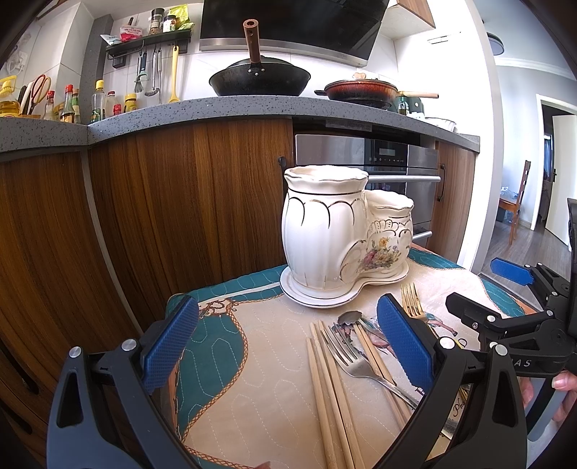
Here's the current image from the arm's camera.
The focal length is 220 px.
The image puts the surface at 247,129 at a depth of 42.3cm.
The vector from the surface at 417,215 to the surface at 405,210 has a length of 59.9cm.
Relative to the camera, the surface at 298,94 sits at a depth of 68.8cm.
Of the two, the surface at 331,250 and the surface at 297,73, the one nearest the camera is the surface at 331,250.
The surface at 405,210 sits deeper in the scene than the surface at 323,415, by 9.8cm.
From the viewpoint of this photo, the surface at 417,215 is 71.4cm away.
